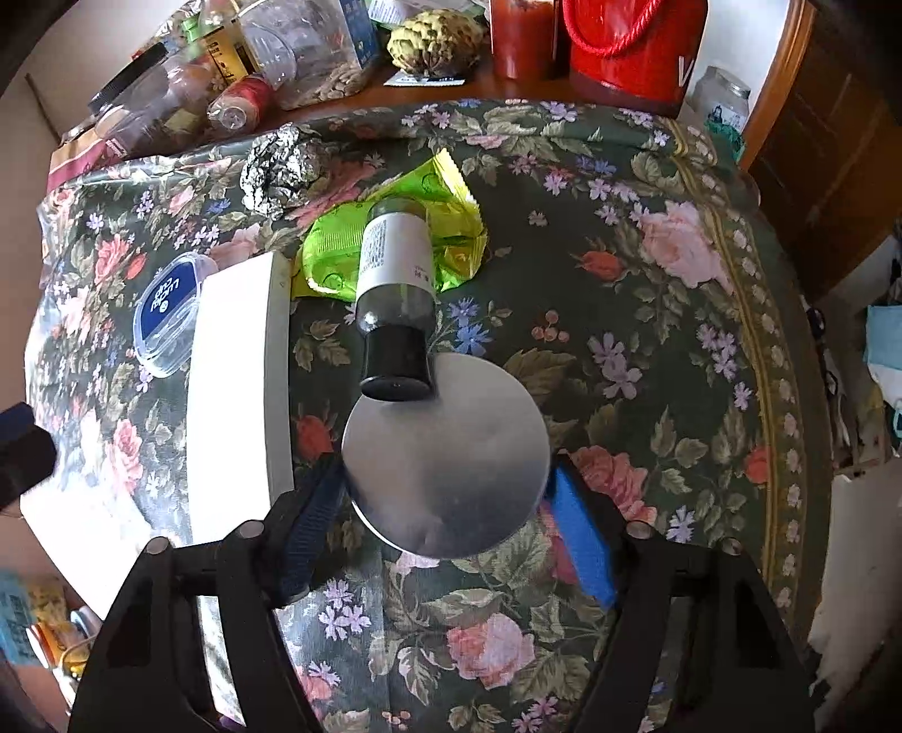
the round grey metal lid at column 449, row 474 width estimate (mm) = 66
direct distance the round grey metal lid at column 449, row 474–the bright-green wrapper at column 327, row 263 (mm) = 104
the round grey metal lid at column 449, row 474 z-depth (mm) = 103
